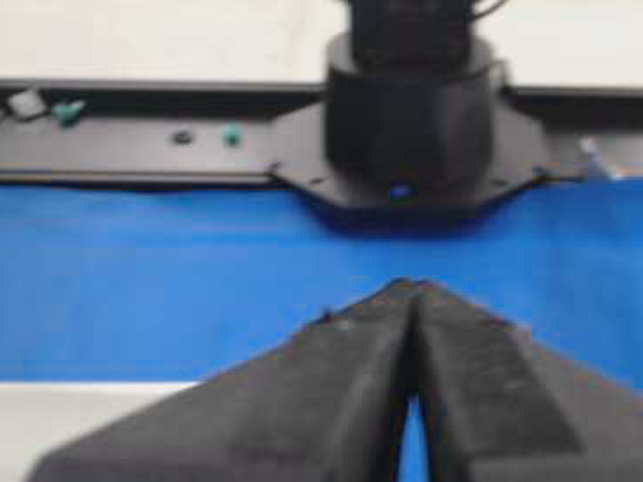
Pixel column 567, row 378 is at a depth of 11.3 centimetres.
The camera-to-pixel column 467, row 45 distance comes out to 73.9 centimetres.
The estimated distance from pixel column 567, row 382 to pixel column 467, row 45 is 64.8 centimetres.
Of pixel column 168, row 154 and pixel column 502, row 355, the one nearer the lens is pixel column 502, row 355.
